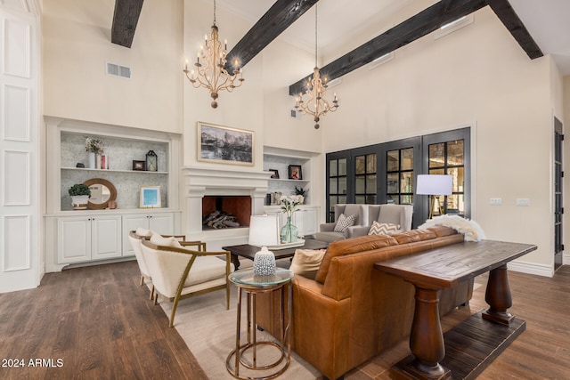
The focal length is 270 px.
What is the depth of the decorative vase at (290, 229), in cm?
383.8
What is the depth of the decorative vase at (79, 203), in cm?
452.0
